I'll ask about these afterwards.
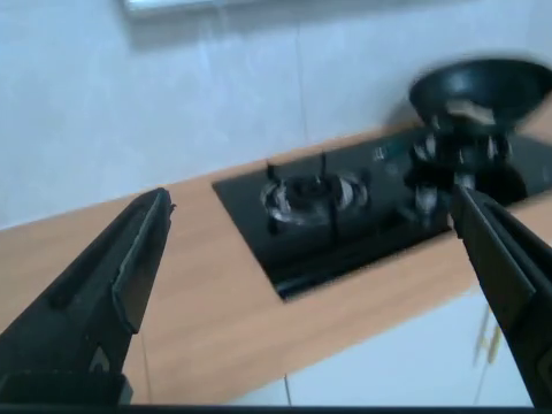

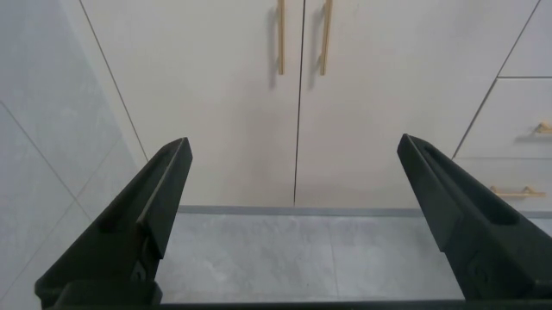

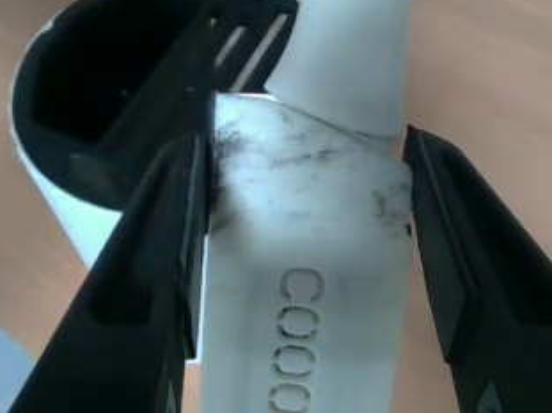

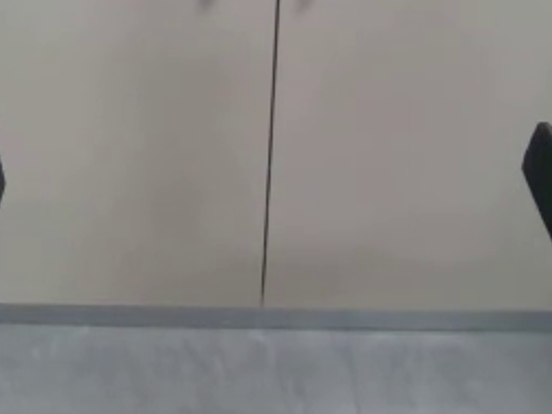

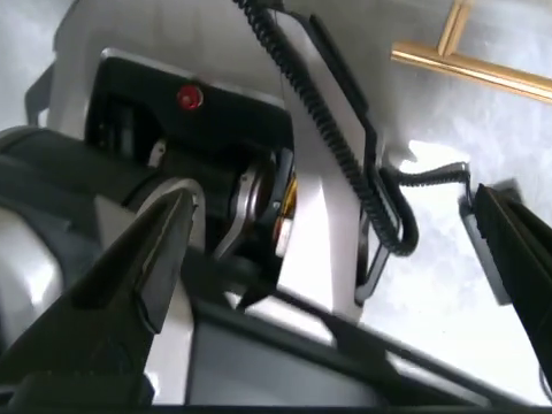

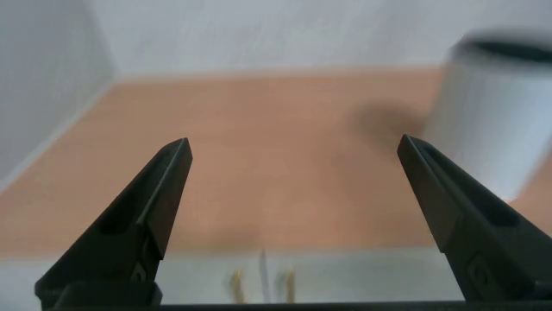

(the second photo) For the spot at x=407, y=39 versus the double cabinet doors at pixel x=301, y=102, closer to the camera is the spot at x=407, y=39.
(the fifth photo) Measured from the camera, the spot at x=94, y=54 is 53 centimetres away.
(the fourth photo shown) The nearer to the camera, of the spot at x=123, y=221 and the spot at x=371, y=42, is the spot at x=371, y=42.
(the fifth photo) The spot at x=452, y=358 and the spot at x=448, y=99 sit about 59 centimetres from each other.
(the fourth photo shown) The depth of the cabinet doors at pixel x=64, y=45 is 56 centimetres.
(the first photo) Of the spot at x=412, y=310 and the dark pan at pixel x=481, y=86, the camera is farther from the dark pan at pixel x=481, y=86.
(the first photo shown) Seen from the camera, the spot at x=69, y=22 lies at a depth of 66 centimetres.
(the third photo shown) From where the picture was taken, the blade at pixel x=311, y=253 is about 12 centimetres away.
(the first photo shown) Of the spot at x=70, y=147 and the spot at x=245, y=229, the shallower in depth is the spot at x=245, y=229.
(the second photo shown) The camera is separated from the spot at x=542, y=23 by 47 centimetres.
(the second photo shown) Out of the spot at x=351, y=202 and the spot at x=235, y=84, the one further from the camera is the spot at x=351, y=202.
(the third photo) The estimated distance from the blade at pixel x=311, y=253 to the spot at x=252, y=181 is 2 centimetres.
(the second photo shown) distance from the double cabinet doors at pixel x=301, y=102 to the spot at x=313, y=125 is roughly 7 centimetres
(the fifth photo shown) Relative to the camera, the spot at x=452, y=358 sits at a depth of 82 centimetres.
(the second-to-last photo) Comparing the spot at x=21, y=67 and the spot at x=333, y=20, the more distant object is the spot at x=21, y=67.
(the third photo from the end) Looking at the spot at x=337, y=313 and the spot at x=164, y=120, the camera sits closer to the spot at x=164, y=120.
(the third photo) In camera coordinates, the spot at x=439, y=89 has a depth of 47 centimetres.
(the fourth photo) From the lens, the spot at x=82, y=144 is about 64 centimetres away.
